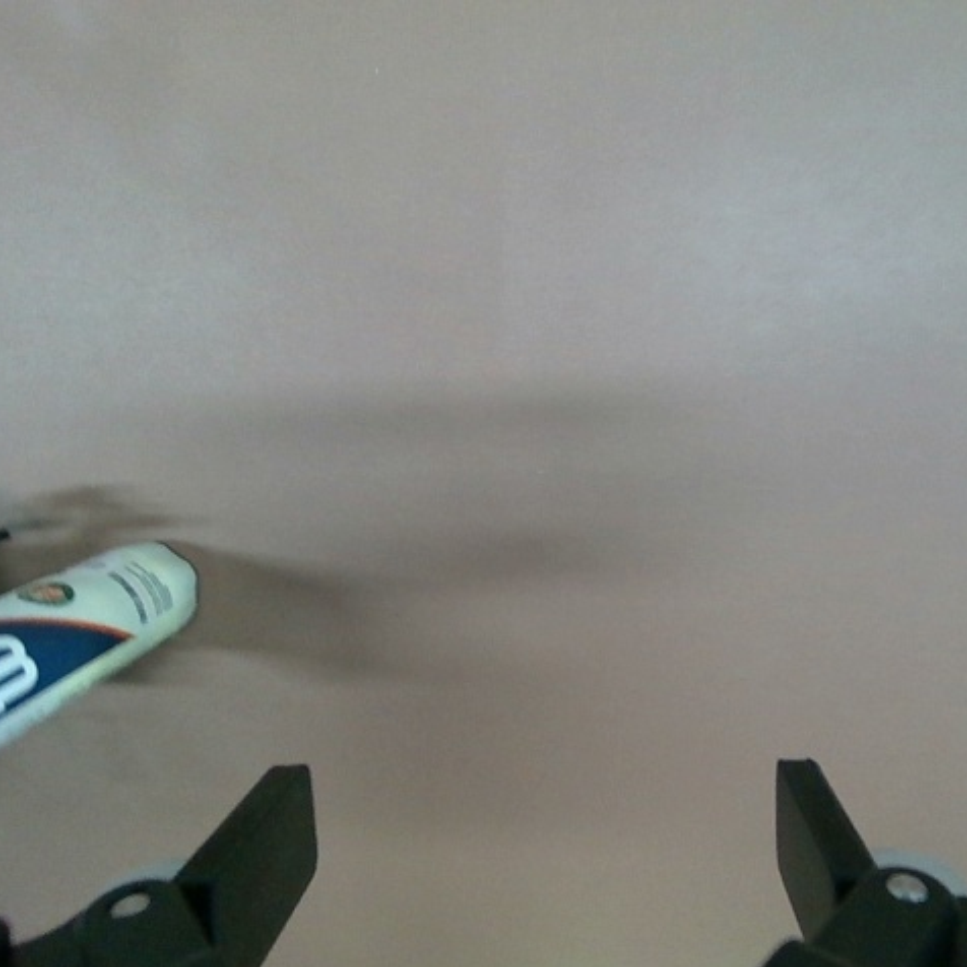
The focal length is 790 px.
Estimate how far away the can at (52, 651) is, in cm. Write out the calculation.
True size ≈ 7.0 cm
Edges: (13, 592), (80, 693)
Size in pixels = sqrt((80 - 13)^2 + (693 - 592)^2) = 121 px
Distance = focal length * true size / size in pixels = 790 * 7.0 / 121 = 45.7 cm
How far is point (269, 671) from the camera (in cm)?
59.4
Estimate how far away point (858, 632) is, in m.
0.54
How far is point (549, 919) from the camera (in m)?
0.62
